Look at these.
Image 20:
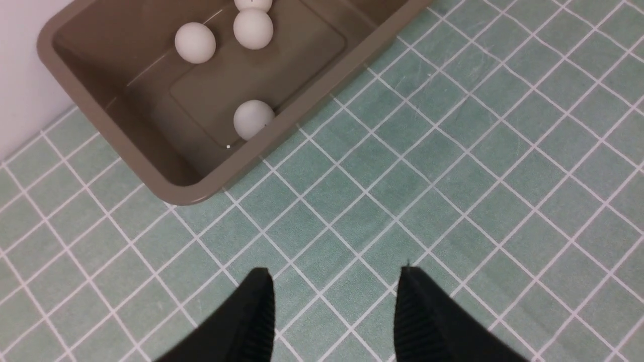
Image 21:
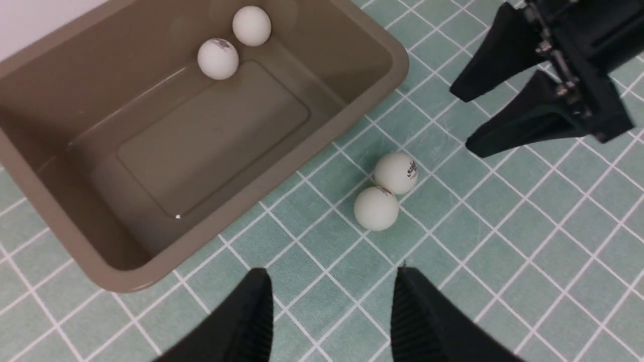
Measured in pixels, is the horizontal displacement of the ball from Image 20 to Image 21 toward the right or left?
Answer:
right
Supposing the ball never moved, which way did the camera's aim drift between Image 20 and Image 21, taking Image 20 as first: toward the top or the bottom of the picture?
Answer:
the top
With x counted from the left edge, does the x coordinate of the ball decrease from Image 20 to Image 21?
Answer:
no
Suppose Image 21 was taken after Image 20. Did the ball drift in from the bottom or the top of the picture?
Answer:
the top
